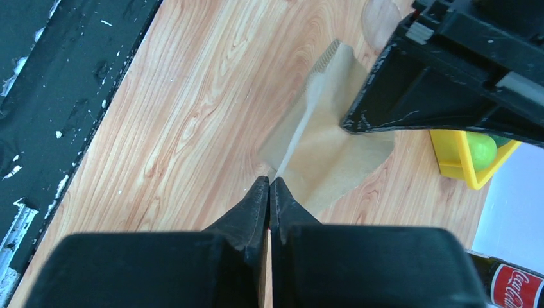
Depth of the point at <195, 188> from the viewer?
That's 29.3 centimetres.

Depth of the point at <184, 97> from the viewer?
That's 28.1 centimetres.

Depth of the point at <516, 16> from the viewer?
That's 11.1 centimetres.

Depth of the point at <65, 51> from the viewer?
That's 23.0 centimetres.

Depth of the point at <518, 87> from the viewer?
That's 11.6 centimetres.

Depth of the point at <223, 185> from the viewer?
That's 30.8 centimetres.

